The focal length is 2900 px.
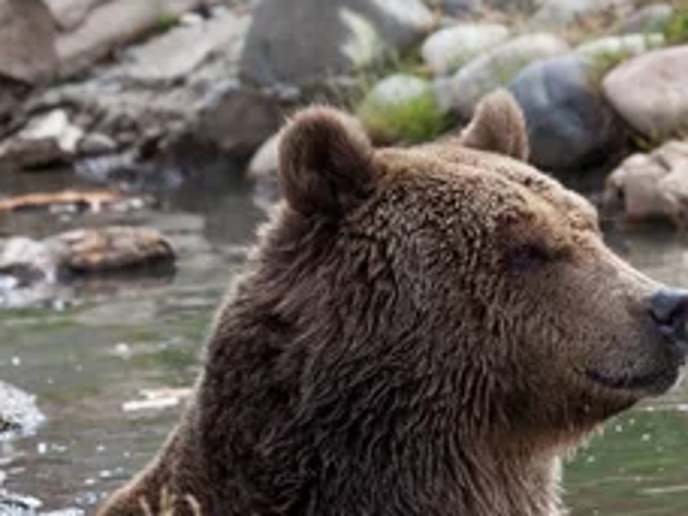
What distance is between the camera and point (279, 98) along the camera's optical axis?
1624 centimetres

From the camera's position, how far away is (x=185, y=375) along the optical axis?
10.5 m

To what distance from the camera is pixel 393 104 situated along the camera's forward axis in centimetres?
1477

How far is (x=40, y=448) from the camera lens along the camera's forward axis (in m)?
9.45

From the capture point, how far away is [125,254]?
518 inches

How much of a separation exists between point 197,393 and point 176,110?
10682mm

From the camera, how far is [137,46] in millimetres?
17917

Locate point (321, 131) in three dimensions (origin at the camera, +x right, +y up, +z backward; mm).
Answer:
(-48, 269, -6191)

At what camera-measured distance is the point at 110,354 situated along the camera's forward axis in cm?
1112

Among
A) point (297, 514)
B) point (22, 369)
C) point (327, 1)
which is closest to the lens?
point (297, 514)

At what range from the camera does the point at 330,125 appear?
6.19m

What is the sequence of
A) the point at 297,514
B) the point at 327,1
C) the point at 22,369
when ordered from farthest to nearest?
the point at 327,1 → the point at 22,369 → the point at 297,514

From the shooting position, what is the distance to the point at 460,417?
6.19 meters

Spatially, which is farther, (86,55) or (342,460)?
(86,55)

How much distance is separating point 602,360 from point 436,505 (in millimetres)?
476

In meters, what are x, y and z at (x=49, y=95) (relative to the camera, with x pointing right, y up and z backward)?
(-1.77, 0.98, -17.70)

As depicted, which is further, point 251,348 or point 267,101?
point 267,101

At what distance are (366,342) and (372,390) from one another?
10 cm

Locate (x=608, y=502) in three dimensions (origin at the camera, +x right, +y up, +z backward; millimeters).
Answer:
(758, -703, -8323)

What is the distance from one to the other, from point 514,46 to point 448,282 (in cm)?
865

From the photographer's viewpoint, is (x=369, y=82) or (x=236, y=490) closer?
(x=236, y=490)

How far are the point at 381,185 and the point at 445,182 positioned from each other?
0.45 feet

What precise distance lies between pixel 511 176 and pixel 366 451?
2.29ft
